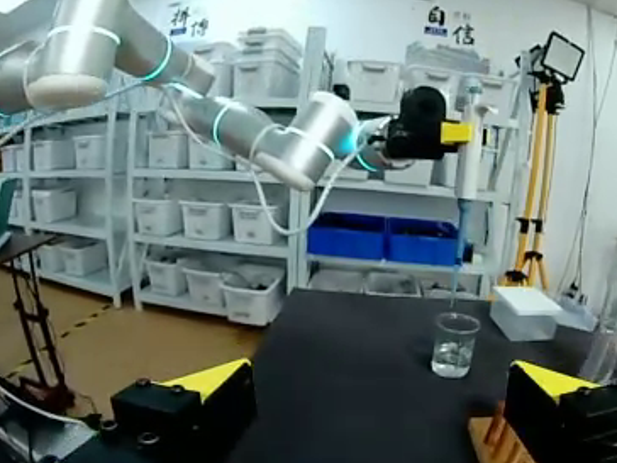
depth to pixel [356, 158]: 641 mm.
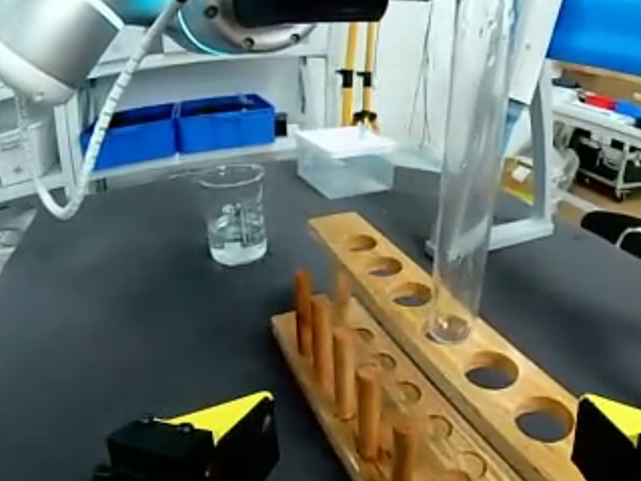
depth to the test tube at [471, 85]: 123 mm.
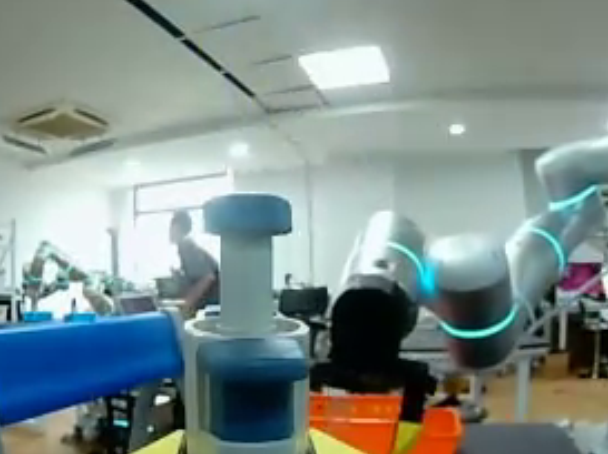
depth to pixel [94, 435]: 2679 mm.
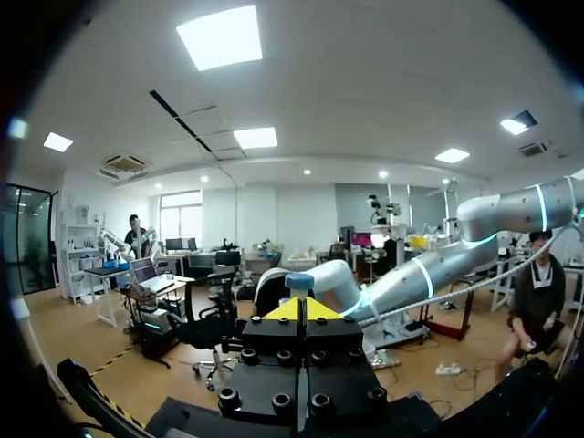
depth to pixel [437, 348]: 1309 mm.
